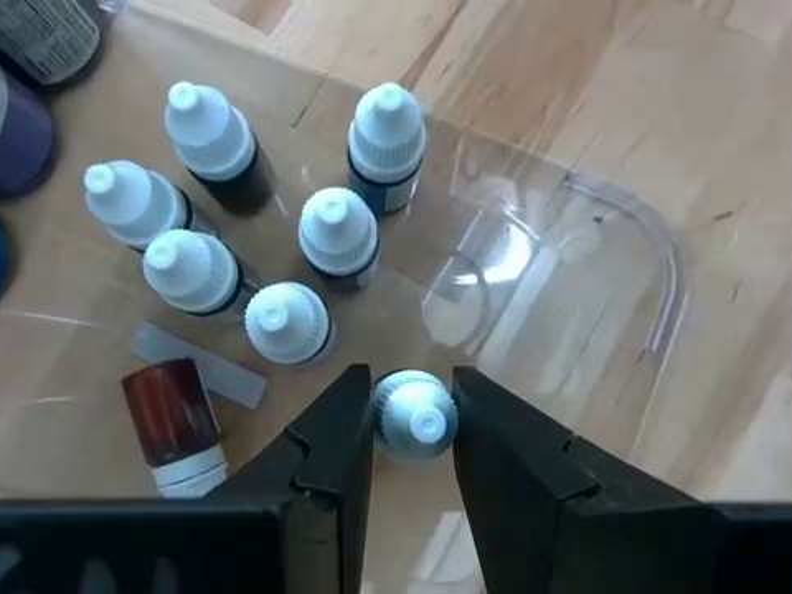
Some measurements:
Operator: Is the small white-capped bottle seen at (388, 129)'s pixel column index in the image lower than the white cap seen at (208, 131)'s?
(A) yes
(B) no
Robot: B
Operator: Suppose the small white-capped bottle seen at (388, 129) is pushed on its left side, camera view. Does it slide toward the white cap seen at (208, 131)?
(A) no
(B) yes
Robot: A
